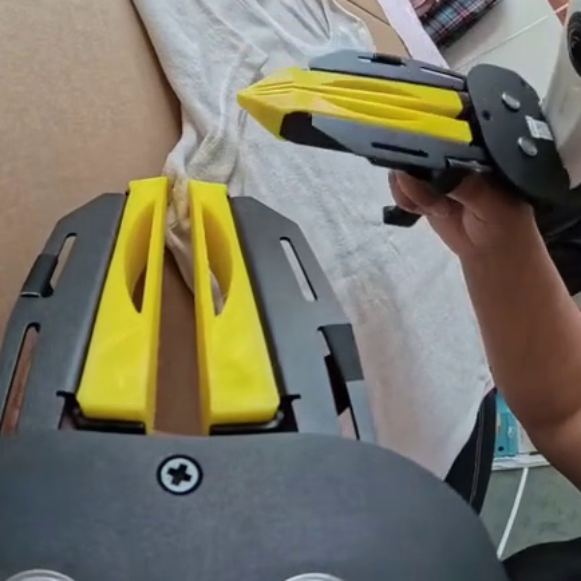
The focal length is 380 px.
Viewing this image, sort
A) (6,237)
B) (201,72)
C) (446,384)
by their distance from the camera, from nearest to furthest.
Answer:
(6,237), (201,72), (446,384)

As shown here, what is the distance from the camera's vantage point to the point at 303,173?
0.358 m

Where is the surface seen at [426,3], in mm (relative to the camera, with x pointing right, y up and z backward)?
(1010, 1679, -1931)

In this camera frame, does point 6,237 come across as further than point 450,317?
No

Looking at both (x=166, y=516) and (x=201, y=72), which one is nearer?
(x=166, y=516)

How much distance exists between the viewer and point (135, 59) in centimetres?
22.6

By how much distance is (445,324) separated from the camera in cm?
59.4

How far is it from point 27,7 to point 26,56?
0.156 ft

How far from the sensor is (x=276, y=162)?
32.6cm

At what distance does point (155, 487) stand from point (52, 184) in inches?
7.09

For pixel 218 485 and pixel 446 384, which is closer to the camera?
pixel 218 485

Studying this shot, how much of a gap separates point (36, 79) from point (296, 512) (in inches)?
9.51

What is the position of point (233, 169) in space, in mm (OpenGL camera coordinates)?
(-41, 90, -274)

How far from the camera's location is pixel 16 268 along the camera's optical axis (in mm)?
150

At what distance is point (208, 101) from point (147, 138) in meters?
0.057

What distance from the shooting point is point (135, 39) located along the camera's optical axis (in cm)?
22.8

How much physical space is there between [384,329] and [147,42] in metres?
0.373

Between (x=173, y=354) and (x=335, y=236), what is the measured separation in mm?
217

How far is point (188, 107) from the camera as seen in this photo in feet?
0.786

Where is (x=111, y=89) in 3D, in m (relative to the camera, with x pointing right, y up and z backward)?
(-0.115, 0.133, -0.206)

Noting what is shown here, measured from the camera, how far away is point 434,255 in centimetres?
60.4

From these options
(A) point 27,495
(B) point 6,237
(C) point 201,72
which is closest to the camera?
(A) point 27,495

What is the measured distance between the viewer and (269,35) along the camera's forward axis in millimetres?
364
